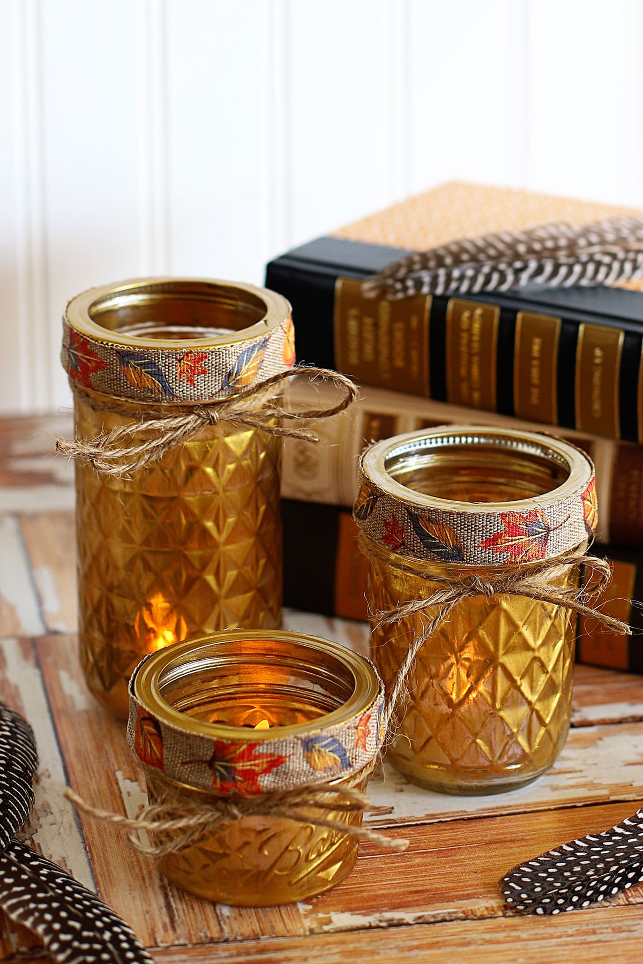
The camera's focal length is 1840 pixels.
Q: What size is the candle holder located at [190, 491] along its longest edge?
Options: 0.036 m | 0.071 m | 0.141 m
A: 0.141 m
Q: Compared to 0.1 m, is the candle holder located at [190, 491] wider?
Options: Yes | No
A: No
